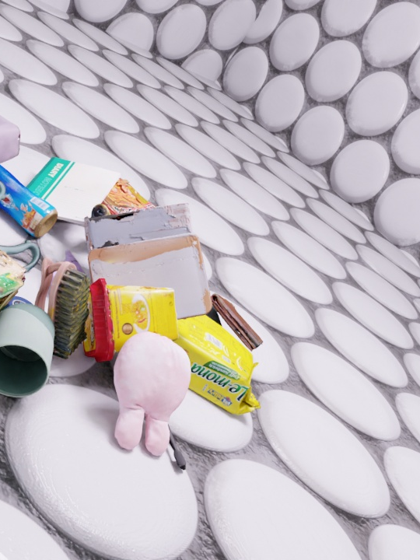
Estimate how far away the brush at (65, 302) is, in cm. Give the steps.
Opposite edges: (67, 261), (55, 355)
Physical size across the line of sight ≈ 13.0 cm
Size in pixels = √((67 - 55)² + (355 - 261)²) = 95 px
Focal length ≈ 710 px
Depth = focal length × physical size / size in pixels = 710 × 13.0 / 95 = 97.2 cm
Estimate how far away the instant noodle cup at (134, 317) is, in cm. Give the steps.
Opposite edges: (86, 320), (176, 319)
Physical size across the line of sight ≈ 13.1 cm
Size in pixels = √((176 - 86)² + (320 - 319)²) = 90 px
Depth = focal length × physical size / size in pixels = 710 × 13.1 / 90 = 103.3 cm
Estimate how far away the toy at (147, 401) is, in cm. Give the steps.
Opposite edges: (156, 333), (130, 450)
Physical size across the line of sight ≈ 16.2 cm
Size in pixels = √((156 - 130)² + (450 - 333)²) = 120 px
Depth = focal length × physical size / size in pixels = 710 × 16.2 / 120 = 95.8 cm
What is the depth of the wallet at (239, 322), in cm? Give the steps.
Opposite edges: (212, 293), (257, 347)
Physical size across the line of sight ≈ 12.8 cm
Size in pixels = √((257 - 212)² + (347 - 293)²) = 70 px
Depth = focal length × physical size / size in pixels = 710 × 12.8 / 70 = 129.8 cm
